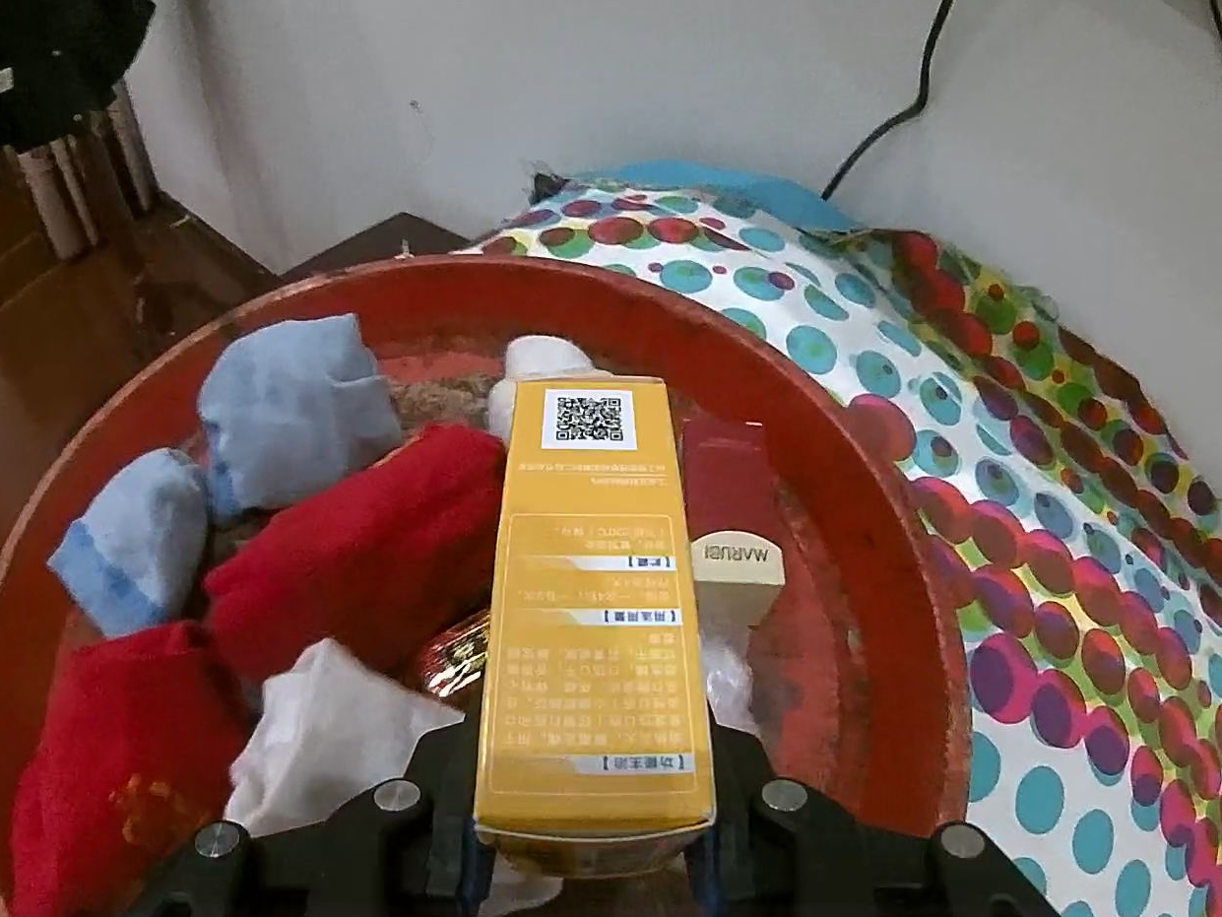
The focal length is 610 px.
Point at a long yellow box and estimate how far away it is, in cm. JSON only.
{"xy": [595, 587], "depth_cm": 8.7}
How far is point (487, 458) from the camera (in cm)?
15.3
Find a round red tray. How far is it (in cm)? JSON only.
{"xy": [885, 489], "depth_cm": 17.2}
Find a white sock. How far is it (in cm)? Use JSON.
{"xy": [324, 725], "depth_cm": 10.6}
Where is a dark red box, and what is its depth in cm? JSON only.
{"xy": [728, 479], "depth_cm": 18.2}
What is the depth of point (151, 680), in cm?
11.9
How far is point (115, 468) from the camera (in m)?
0.194
